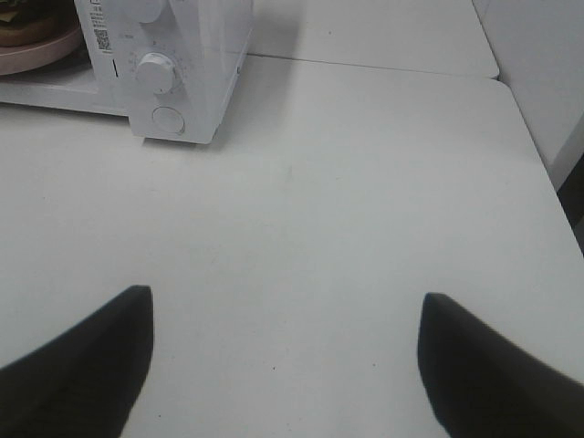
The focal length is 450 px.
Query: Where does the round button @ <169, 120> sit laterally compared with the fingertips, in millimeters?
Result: Left by 128 millimeters.
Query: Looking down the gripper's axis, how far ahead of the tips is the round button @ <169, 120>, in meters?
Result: 0.409 meters.
